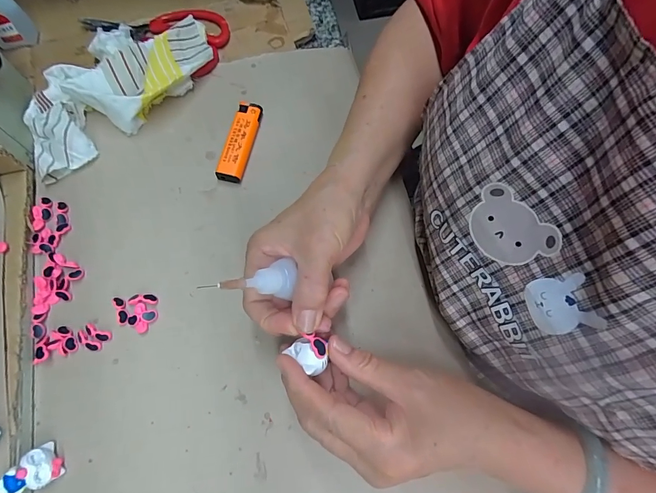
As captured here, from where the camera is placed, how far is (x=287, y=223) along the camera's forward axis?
0.818ft

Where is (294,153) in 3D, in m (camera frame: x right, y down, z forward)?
(-0.033, -0.088, 0.347)

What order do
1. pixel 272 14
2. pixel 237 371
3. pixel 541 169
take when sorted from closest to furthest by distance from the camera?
pixel 541 169 → pixel 237 371 → pixel 272 14

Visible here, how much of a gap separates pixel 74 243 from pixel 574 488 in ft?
1.34

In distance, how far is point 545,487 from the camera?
23.1cm

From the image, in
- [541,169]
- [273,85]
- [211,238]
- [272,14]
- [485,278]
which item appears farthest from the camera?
[272,14]

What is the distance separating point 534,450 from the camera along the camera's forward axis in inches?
8.92

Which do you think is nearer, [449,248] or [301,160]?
[449,248]

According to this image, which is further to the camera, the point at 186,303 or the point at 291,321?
the point at 186,303

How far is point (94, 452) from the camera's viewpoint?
259 mm

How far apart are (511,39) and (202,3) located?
35.5cm

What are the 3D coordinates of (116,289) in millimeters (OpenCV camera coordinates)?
(-178, 36, 297)

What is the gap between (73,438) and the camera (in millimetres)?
261

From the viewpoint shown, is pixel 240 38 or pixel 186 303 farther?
pixel 240 38

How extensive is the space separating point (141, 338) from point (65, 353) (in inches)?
2.36

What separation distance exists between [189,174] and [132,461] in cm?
23.8

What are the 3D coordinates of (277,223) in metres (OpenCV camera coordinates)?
(-0.036, -0.016, 0.252)

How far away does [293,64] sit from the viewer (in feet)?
1.28

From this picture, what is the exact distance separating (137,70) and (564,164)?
1.215 ft

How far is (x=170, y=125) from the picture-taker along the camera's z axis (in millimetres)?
352

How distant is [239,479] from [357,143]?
0.26m

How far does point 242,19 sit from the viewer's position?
0.40 metres

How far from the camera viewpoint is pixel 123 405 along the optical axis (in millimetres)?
271
